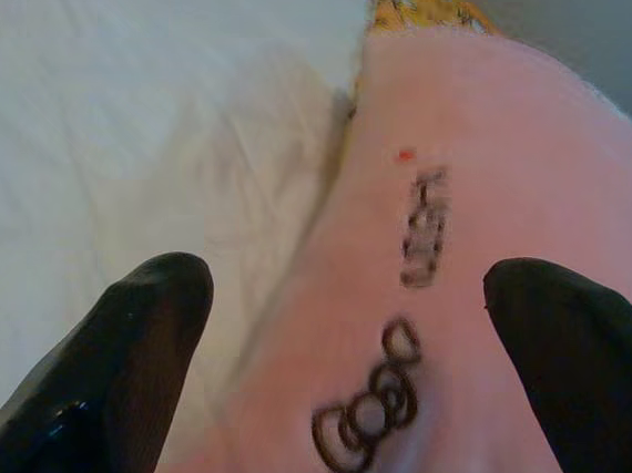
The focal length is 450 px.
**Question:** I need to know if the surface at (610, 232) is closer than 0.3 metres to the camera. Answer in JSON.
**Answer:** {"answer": true}

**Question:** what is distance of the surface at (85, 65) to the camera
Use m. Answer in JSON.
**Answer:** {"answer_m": 0.264}

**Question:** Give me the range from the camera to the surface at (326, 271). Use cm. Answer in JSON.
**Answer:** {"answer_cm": 19.2}

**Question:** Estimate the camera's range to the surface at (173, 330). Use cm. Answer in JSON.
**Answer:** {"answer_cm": 8.1}

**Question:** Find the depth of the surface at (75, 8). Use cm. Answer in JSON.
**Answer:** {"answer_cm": 28.7}

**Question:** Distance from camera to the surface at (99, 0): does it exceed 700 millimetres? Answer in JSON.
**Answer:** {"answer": false}

